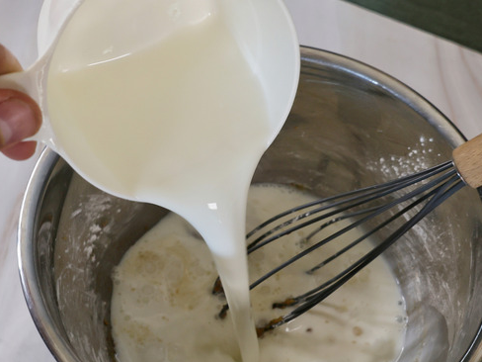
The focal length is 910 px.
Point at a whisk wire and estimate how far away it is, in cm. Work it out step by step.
Pixel: (352, 225)
Opposite edges: (251, 284), (454, 175)
Size in the image = √((454 - 251)² + (284 - 175)²) = 230 px
Physical size ≈ 10.5 cm
Distance = focal length · physical size / size in the image = 910 · 10.5 / 230 = 41.5 cm
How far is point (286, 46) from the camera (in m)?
0.366
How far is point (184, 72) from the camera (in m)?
0.377
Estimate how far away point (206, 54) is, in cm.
37.9
